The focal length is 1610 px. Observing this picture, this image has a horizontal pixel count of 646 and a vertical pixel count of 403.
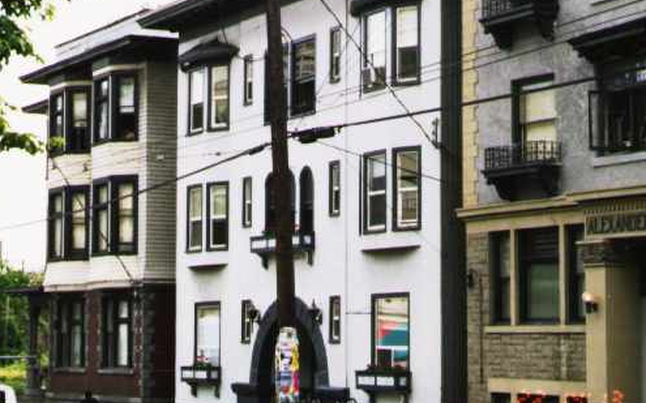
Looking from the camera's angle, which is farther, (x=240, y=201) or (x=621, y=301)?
(x=240, y=201)

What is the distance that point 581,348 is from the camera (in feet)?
106

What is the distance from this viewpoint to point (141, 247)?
166 feet

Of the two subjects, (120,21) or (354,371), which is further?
(120,21)

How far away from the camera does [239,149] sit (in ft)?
149

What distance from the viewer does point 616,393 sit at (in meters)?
29.7

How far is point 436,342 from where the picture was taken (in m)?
36.8

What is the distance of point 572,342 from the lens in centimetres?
3257

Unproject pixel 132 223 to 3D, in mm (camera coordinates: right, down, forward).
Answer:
(-6042, 704, 51182)

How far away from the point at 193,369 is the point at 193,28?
33.5 feet

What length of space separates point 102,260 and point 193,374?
21.8 ft

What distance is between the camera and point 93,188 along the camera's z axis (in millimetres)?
52291

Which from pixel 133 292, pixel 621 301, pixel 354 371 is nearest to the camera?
pixel 621 301

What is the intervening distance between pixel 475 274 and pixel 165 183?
1533 centimetres

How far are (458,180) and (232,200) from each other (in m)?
10.5

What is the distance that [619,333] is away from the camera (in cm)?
3105

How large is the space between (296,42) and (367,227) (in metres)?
6.45

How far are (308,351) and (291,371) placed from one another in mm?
10940

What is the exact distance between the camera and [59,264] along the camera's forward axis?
179 ft

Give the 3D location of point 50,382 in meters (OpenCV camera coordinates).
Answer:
(-9.40, 6.25, 55.64)

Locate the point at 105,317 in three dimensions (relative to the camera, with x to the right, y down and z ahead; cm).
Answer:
(-704, 375, 5212)

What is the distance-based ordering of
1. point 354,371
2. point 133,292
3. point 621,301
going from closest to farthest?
point 621,301, point 354,371, point 133,292

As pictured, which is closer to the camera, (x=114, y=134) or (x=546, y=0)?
(x=546, y=0)
